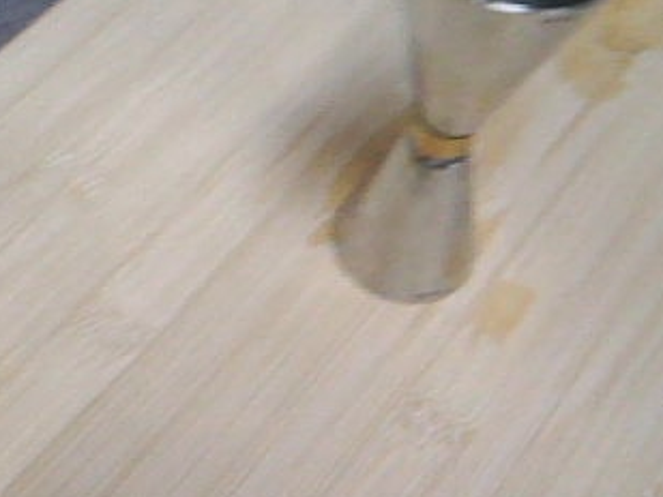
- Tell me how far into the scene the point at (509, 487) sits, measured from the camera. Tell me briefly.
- Estimated at 0.268 m.
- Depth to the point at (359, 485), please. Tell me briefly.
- Its depth is about 0.262 m.
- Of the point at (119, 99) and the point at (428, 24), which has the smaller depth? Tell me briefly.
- Going with the point at (428, 24).
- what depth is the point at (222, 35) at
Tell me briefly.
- About 0.331 m from the camera.
